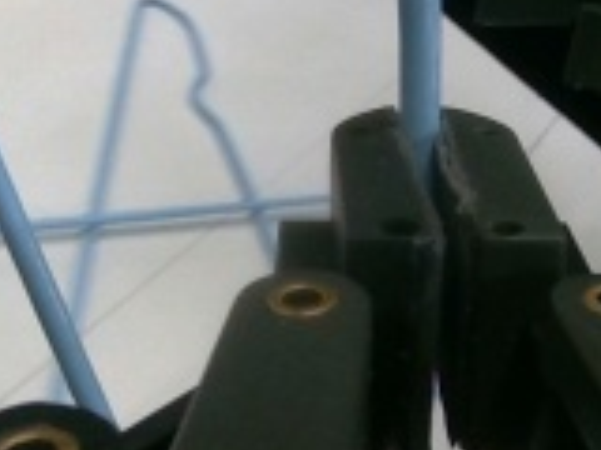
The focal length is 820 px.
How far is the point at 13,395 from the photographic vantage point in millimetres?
289

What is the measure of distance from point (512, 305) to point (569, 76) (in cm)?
18.1

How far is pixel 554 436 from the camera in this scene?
0.08 m

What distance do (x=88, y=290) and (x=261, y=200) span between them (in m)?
0.10

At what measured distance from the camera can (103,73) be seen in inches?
15.68

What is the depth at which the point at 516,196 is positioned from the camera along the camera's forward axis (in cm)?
9.1

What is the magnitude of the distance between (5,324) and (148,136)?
0.12 metres

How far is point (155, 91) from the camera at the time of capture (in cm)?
40.8

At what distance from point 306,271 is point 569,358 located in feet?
0.09

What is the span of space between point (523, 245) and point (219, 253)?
0.29 m

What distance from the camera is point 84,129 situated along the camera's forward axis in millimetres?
373

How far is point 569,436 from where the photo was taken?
76 mm

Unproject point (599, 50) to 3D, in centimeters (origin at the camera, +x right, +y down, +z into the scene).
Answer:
(8.8, -5.1, 23.6)

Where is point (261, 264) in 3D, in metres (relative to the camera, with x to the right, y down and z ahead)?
(-0.017, 0.018, 0.371)

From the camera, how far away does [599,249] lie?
1.598 ft

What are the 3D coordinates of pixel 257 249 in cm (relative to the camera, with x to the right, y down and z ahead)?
(-1.9, 1.1, 37.5)

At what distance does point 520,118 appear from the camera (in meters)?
0.53
